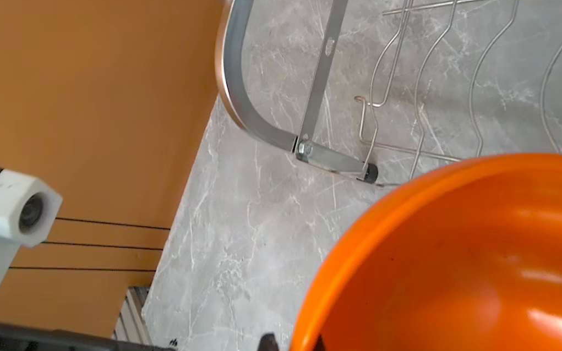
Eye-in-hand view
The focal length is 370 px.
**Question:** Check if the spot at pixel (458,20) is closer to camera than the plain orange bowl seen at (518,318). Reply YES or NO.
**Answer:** NO

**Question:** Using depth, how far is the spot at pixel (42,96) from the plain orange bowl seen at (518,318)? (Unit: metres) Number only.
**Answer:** 0.525

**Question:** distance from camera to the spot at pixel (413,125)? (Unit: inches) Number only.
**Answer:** 10.7

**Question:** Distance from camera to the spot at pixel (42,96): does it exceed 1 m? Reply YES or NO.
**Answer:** NO

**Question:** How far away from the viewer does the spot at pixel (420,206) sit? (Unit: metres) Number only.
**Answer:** 0.076

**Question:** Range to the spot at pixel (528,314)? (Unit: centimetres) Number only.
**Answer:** 11.4

